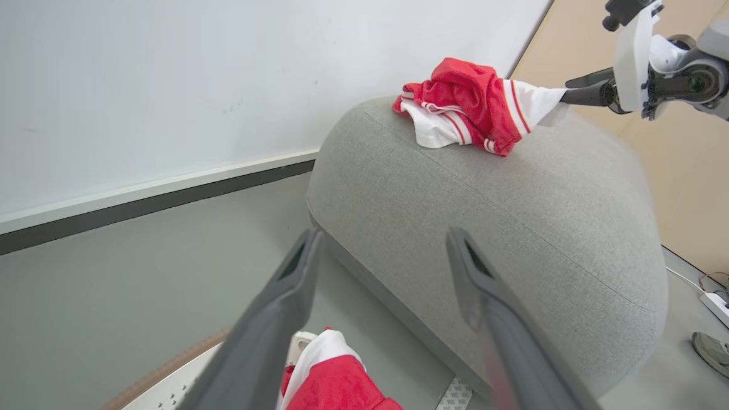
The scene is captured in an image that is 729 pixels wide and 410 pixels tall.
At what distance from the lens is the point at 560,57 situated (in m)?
1.425

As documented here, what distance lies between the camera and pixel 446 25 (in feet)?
3.051

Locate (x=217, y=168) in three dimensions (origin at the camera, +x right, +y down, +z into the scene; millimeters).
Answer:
(-311, -76, 656)

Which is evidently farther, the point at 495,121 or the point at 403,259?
the point at 403,259

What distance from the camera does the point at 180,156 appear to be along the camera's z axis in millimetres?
581

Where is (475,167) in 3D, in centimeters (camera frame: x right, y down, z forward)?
(15.7, -5.3, 42.5)

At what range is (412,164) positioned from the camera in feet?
1.443

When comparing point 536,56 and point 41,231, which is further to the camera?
point 536,56

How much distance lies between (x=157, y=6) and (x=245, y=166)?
33.4 centimetres

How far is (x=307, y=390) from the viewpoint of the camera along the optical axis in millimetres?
310

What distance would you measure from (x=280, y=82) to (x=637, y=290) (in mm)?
686

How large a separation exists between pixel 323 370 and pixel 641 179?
0.790 metres

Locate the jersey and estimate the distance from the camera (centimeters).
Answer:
(471, 103), 41.7 centimeters

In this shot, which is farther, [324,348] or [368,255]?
[368,255]

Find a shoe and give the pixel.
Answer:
[723, 363]

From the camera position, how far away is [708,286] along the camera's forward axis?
117.4 centimetres

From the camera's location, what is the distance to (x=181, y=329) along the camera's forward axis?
0.458 metres

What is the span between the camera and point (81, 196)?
49.5cm

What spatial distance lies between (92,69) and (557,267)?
2.154 ft
